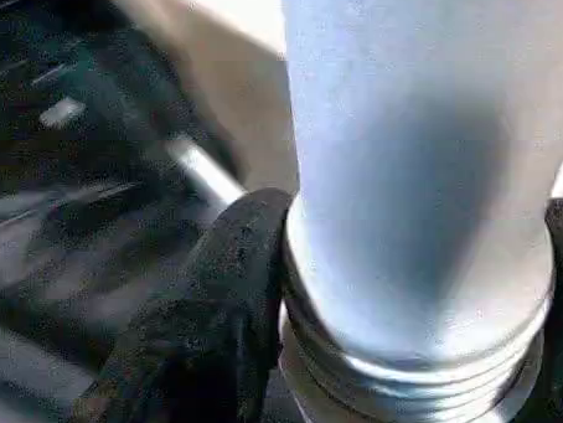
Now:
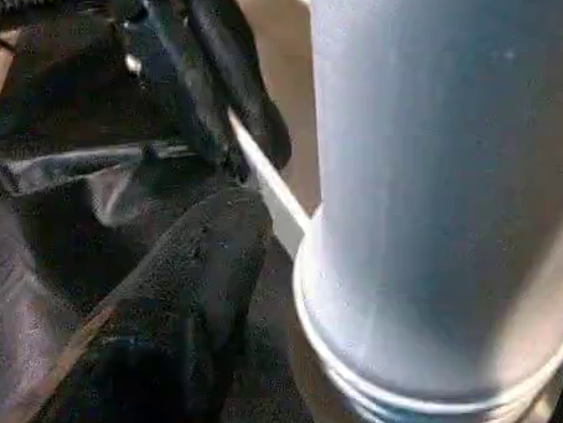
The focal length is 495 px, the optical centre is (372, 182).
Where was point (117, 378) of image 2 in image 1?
on the gripper
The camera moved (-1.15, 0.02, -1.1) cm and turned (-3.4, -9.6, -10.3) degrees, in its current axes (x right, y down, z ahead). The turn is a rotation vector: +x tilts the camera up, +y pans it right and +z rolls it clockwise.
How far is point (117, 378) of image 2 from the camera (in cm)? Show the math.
Match in image 1: it moves with the camera, so can't triangulate
Depth by eye ≈ 5.7 cm
